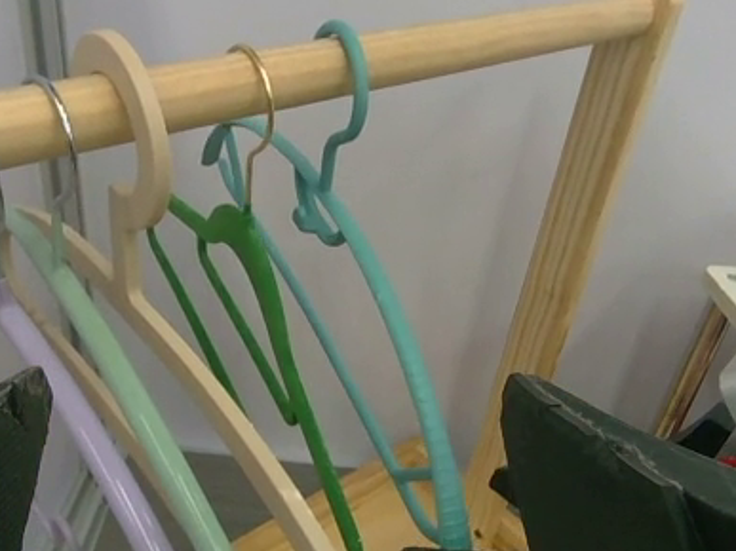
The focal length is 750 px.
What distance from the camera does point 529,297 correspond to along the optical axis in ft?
2.120

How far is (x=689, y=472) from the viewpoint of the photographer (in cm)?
9.6

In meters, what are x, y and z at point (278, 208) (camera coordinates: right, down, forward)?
(-0.088, -0.065, 0.725)

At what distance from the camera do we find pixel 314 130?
2.242 feet

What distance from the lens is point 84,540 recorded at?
757 millimetres

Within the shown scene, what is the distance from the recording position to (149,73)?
272mm

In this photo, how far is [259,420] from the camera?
0.870m

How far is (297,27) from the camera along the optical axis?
0.635m

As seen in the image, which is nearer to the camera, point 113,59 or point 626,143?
point 113,59

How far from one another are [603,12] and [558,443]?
1.343ft

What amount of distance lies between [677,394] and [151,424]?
0.603 metres

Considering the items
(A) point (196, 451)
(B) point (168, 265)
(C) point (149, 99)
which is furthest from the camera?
(A) point (196, 451)

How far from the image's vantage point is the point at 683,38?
0.643 m

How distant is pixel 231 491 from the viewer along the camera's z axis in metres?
0.838

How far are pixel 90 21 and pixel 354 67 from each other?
1.317 feet

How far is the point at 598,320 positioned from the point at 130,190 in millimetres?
603

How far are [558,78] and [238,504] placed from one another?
55.0 centimetres

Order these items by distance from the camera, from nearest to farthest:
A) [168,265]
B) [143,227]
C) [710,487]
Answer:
1. [710,487]
2. [143,227]
3. [168,265]

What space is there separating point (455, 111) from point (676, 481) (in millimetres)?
607

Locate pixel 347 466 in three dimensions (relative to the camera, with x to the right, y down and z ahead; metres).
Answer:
(-0.026, 0.233, 0.905)

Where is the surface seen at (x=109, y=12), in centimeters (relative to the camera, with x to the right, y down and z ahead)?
(-22.1, -22.5, 62.5)

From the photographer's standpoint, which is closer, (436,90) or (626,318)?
(436,90)

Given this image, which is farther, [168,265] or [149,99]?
[168,265]
